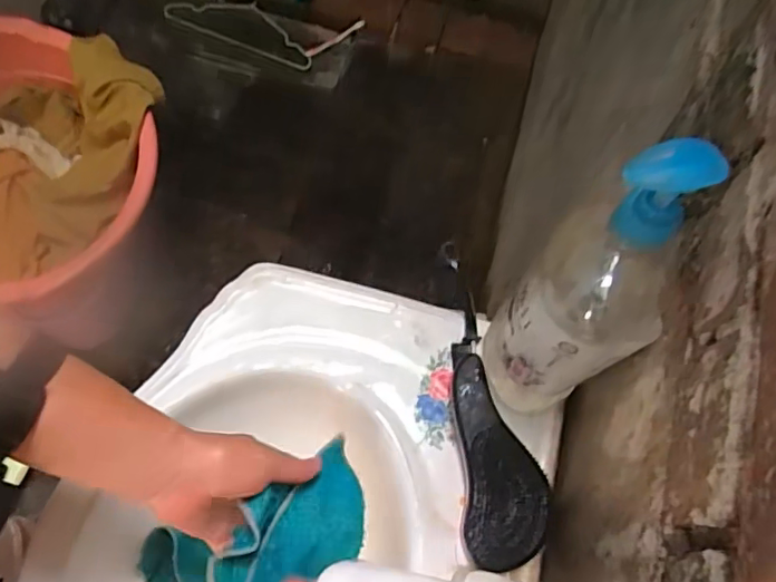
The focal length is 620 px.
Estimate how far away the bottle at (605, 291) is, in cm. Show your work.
Endpoints: (708, 141), (512, 410)
Real span ≈ 23.9 cm
Span in pixels = √((708 − 512)² + (410 − 141)²) = 333 px
Depth = focal length × real span / span in pixels = 620 × 23.9 / 333 = 44.5 cm
